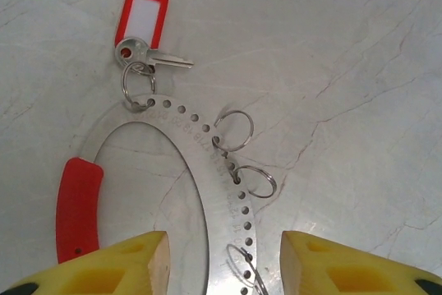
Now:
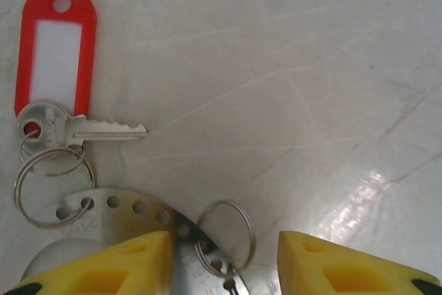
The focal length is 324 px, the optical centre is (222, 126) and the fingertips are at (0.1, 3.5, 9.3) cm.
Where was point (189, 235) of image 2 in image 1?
[209, 132]
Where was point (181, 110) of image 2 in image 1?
[209, 59]
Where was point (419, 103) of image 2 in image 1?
[337, 80]
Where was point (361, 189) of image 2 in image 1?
[306, 122]
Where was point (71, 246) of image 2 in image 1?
[136, 128]
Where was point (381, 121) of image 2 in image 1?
[317, 86]
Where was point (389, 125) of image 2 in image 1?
[322, 89]
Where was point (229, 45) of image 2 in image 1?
[238, 30]
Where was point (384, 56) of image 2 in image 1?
[319, 52]
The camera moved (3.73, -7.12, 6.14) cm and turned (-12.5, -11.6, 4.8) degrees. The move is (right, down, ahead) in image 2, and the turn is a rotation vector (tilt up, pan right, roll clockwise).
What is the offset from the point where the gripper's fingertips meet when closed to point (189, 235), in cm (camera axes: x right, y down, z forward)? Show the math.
Same point in image 1: (209, 132)
Lens distortion: small
Without the rotation = (209, 132) rotated by (12.5, 11.6, -4.8) degrees = (273, 58)
Shift in y = 58 - 235 = -177 px
Pixels from centre = 58 - 126 = -68 px
Depth = (focal length * move down - pixels from centre * move ahead) / shift = (324 * (-7.12) - (-68) * 6.14) / (-177) = (-2306.88 - (-417.52)) / (-177) = -1889.36 / (-177) = 10.7 cm
Right of the camera = (x - centre x) * depth / focal length = (189 - 222) * 10.7 / 324 = -1.1 cm
Down from the camera = (y - centre y) * depth / focal length = (235 - 126) * 10.7 / 324 = 3.6 cm
From the fingertips = (right, down, depth) - fingertips = (-1.1, 3.6, 10.7) - (0.1, 3.5, 9.3) = (-1.2, 0.1, 1.4) cm
Would the fingertips close on that exact spot? maybe
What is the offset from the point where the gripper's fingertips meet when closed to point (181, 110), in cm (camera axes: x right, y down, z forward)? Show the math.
Same point in image 1: (209, 59)
Lens distortion: small
Without the rotation = (209, 59) rotated by (12.5, 11.6, -4.8) degrees = (267, -22)
Shift in y = -22 - 110 = -132 px
Pixels from centre = -22 - 126 = -148 px
Depth = (focal length * move down - pixels from centre * move ahead) / shift = (324 * (-7.12) - (-148) * 6.14) / (-132) = (-2306.88 - (-908.72)) / (-132) = -1398.16 / (-132) = 10.6 cm
Right of the camera = (x - centre x) * depth / focal length = (181 - 222) * 10.6 / 324 = -1.3 cm
Down from the camera = (y - centre y) * depth / focal length = (110 - 126) * 10.6 / 324 = -0.5 cm
From the fingertips = (right, down, depth) - fingertips = (-1.3, -0.5, 10.6) - (0.1, 3.5, 9.3) = (-1.4, -4.0, 1.3) cm
Would the fingertips close on that exact spot? no
